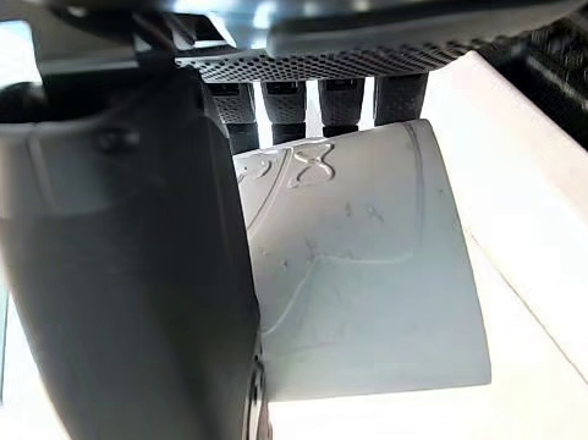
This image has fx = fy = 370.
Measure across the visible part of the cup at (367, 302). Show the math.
Real size ≈ 7.0 cm
Endpoints: (342, 135), (382, 393)
Size in the image = √((382 − 342)² + (393 − 135)²) = 261 px
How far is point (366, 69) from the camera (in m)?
0.093
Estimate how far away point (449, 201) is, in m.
0.092
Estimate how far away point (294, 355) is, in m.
0.088
